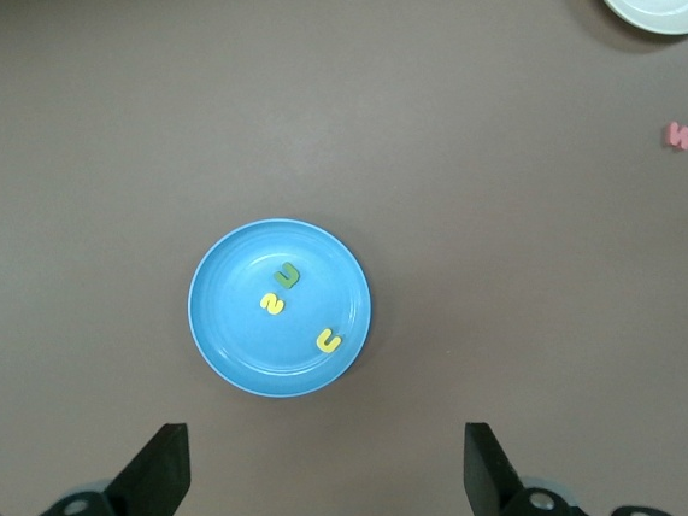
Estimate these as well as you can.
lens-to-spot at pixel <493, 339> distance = 54.0 cm
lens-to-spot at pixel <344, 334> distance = 52.5 cm
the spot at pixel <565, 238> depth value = 53.1 cm
